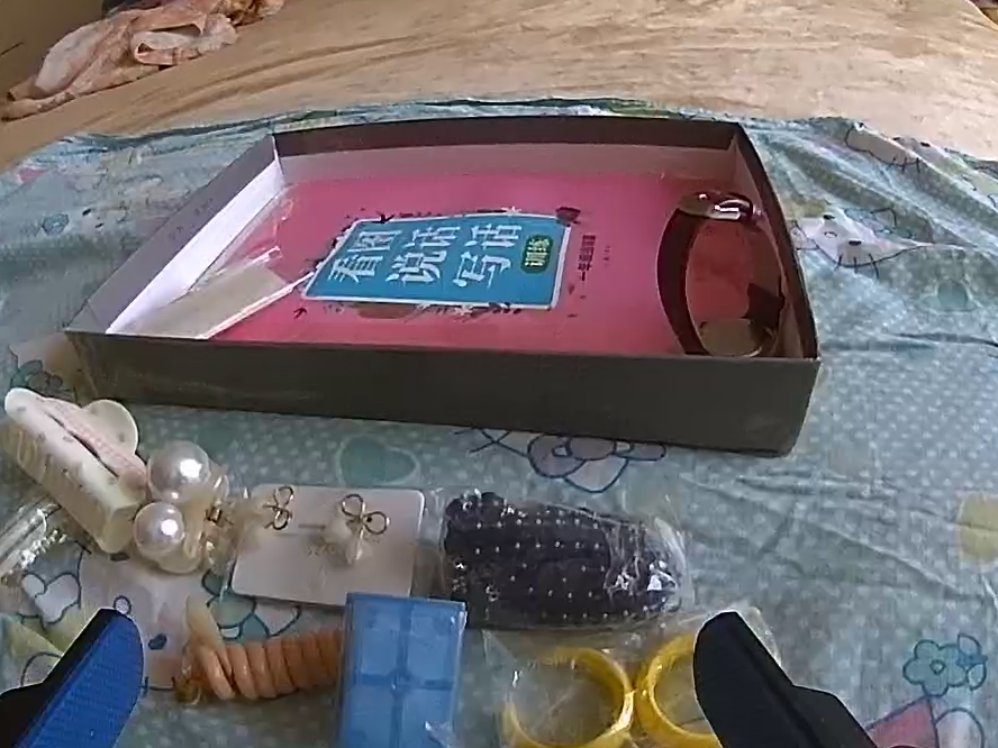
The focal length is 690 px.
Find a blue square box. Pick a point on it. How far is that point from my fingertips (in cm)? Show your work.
Where the fingertips would meet: at (423, 619), depth ~ 12.9 cm
Blue square box: at (402, 681), depth ~ 16.6 cm
Ahead = object depth - fingertip depth = 16.6 - 12.9 = 3.7 cm
Right of the fingertips ~ -0.5 cm
Down from the fingertips ~ 2.7 cm
Total distance = sqrt(ahead**2 + right**2 + down**2) = sqrt(3.7**2 + (-0.5)**2 + 2.7**2) = 4.6 cm
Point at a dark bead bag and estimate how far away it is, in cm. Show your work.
Pixel: (560, 563)
Edges: (441, 551), (676, 596)
Size in the image = sqrt((676 - 441)**2 + (596 - 551)**2) = 239 px
Real size ~ 6.9 cm
Depth = focal length * real size / size in the image = 690 * 6.9 / 239 = 19.9 cm
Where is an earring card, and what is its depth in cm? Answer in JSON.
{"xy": [329, 546], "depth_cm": 21.8}
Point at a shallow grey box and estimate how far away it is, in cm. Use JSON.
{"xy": [447, 406], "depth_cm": 24.5}
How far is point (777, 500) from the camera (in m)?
0.206
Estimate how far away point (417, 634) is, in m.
0.170
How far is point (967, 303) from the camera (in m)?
0.247
